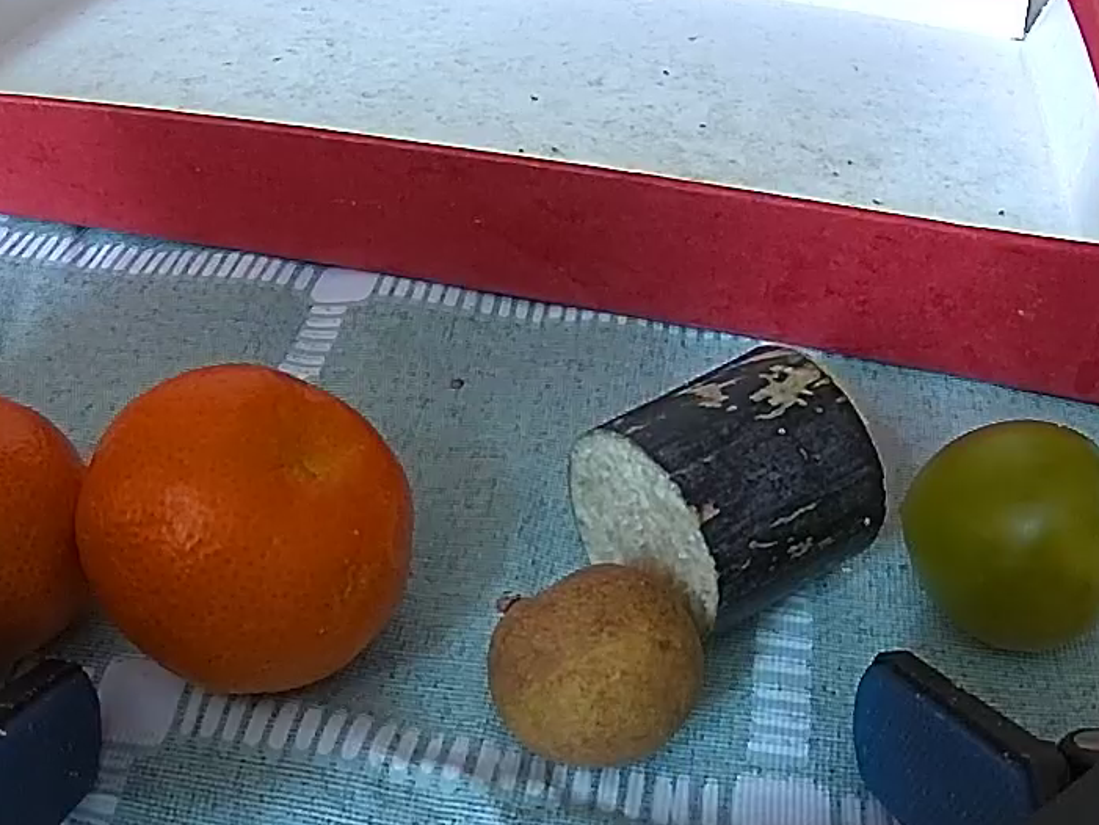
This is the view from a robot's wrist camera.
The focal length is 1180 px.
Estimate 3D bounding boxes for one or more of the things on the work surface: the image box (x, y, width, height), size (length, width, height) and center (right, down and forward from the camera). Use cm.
brown longan fruit: [488, 565, 216, 202]; [2.4, 1.9, 2.2]; [0.6, 3.5, 14.3] cm

